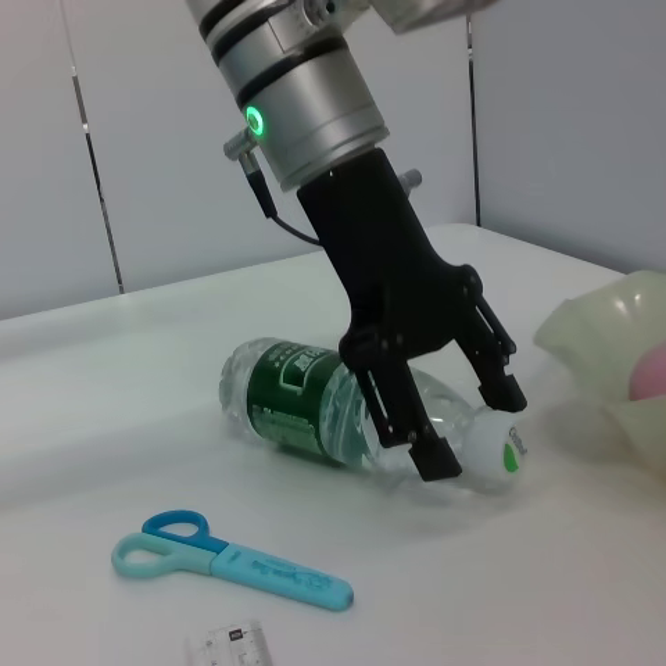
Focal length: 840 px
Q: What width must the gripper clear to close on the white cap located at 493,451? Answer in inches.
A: 1.0 in
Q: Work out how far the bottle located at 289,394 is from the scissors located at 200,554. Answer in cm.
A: 10.2 cm
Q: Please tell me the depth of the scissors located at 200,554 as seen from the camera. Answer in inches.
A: 15.3 in
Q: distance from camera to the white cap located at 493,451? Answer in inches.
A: 15.3 in
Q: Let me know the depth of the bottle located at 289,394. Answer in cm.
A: 45.2 cm
